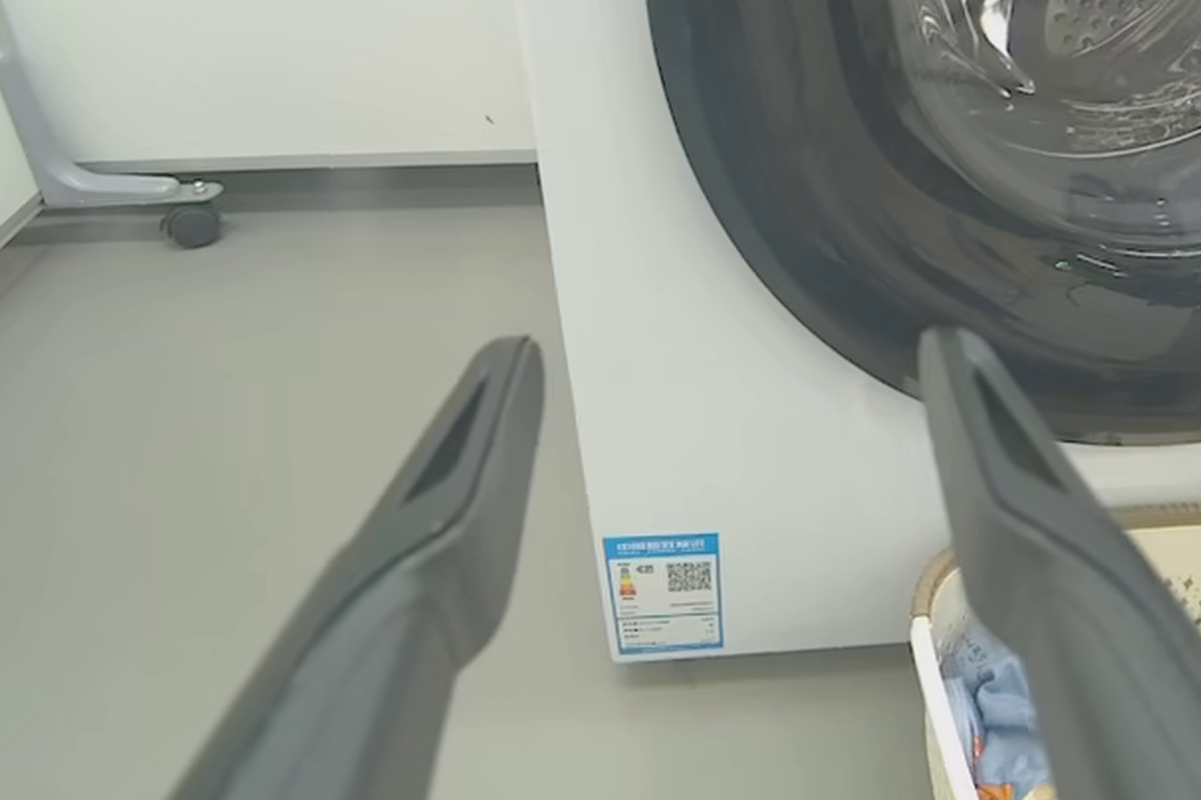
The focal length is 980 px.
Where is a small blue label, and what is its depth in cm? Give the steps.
Location: (662, 568)
Endpoints: (608, 597), (719, 590)
Span in the image = sqrt((719 - 608)**2 + (597 - 590)**2) = 111 px
True span ~ 6.7 cm
Depth = focal length * true span / span in the image = 980 * 6.7 / 111 = 59.2 cm
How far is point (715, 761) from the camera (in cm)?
58.5
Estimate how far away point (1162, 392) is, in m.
0.48
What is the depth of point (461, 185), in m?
1.21
